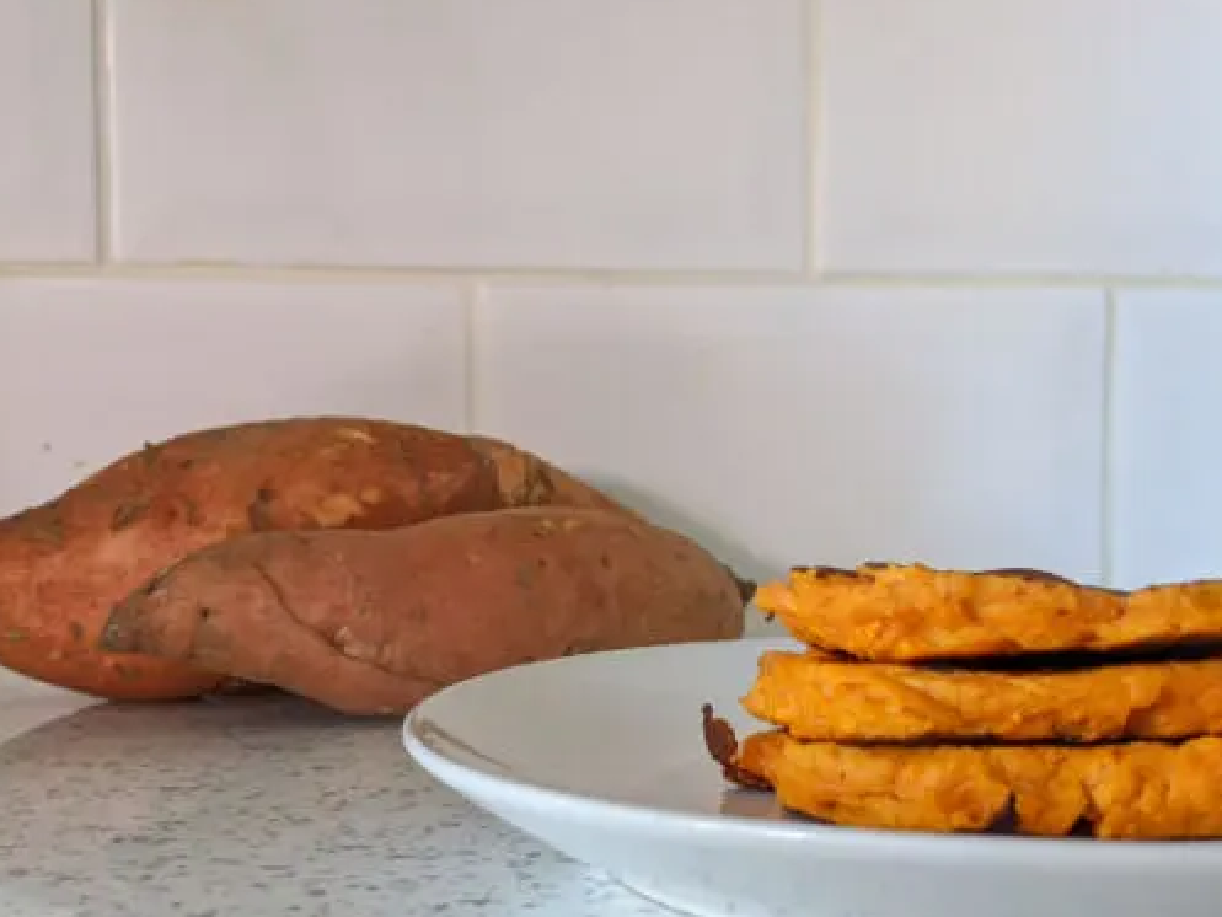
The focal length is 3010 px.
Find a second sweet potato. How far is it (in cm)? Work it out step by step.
Location: (426, 603)
Opposite edges: (106, 628), (736, 578)
Size in the image = √((736 − 106)² + (628 − 578)²) = 632 px
True size ≈ 13.0 cm
Distance = focal length × true size ÷ size in the image = 3010 × 13.0 ÷ 632 = 61.9 cm
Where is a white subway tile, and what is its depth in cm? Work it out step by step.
Location: (451, 84)
Opposite edges: (116, 65), (800, 109)
Size in the image = √((800 − 116)² + (109 − 65)²) = 685 px
True size ≈ 17.4 cm
Distance = focal length × true size ÷ size in the image = 3010 × 17.4 ÷ 685 = 76.5 cm
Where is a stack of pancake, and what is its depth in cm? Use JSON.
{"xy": [1038, 711], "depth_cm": 43.2}
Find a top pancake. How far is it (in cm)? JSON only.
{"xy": [1016, 613], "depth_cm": 43.7}
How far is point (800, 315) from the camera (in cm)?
80.0
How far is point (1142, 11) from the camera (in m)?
0.835
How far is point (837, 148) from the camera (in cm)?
80.2
